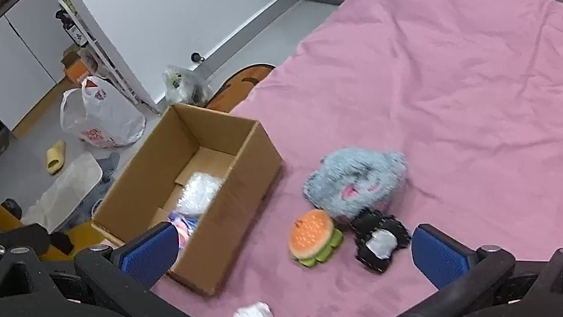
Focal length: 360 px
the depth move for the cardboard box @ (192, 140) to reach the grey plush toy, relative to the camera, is closer
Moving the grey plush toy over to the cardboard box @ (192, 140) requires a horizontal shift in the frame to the left.
